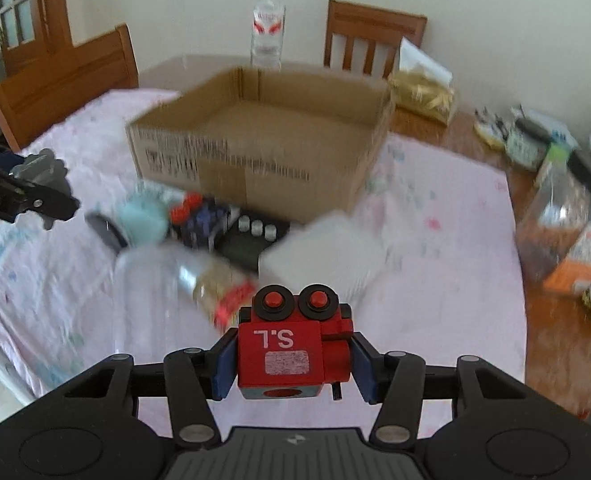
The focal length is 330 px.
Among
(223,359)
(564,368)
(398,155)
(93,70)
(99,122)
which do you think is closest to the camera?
(223,359)

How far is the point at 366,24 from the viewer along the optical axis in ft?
3.472

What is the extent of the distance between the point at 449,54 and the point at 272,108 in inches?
40.21

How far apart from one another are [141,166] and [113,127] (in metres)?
0.194

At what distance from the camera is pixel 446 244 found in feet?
1.037

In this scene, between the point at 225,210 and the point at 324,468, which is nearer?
the point at 324,468

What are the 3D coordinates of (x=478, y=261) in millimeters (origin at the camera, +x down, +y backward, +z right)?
(20, -302, 187)

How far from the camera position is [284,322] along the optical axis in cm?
12.4

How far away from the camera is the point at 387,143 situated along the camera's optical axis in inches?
17.72

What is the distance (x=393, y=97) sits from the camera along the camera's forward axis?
40.5 cm

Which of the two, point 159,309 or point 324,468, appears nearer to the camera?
point 324,468

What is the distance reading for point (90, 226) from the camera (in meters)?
0.307

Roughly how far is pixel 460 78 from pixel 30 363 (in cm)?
148.8

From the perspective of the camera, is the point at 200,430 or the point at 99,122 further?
the point at 99,122

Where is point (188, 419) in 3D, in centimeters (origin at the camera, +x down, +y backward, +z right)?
(3.7, -5.9, -2.2)

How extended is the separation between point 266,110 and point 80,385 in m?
0.470

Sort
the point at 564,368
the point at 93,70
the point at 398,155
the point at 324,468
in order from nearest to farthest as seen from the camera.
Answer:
1. the point at 324,468
2. the point at 564,368
3. the point at 398,155
4. the point at 93,70

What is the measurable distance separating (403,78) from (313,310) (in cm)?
55.9

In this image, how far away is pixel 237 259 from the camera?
0.280 m

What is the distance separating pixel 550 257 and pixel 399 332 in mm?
191

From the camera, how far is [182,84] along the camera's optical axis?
1.976 ft

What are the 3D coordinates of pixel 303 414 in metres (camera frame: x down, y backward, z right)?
(0.114, -0.197, 0.006)

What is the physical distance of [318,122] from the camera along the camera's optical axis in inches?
18.02
